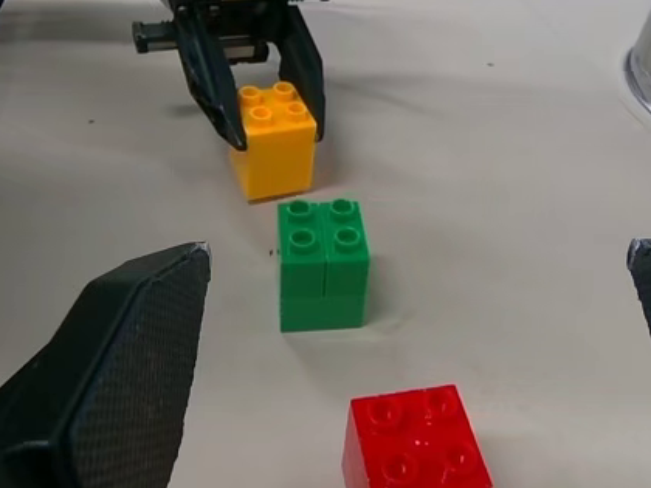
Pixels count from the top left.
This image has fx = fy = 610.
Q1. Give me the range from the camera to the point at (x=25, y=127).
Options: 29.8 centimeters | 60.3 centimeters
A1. 29.8 centimeters

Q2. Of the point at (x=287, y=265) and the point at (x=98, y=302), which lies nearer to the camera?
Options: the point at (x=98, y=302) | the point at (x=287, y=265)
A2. the point at (x=98, y=302)

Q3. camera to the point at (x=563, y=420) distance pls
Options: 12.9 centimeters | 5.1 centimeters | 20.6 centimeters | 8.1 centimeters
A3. 20.6 centimeters

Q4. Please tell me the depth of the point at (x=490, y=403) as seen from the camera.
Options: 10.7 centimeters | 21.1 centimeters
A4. 21.1 centimeters

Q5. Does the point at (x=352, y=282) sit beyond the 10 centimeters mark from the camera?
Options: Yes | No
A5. Yes

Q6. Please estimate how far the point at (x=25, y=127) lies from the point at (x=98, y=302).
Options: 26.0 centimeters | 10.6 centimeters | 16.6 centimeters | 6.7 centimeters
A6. 26.0 centimeters

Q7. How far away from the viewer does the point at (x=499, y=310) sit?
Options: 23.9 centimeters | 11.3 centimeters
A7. 23.9 centimeters

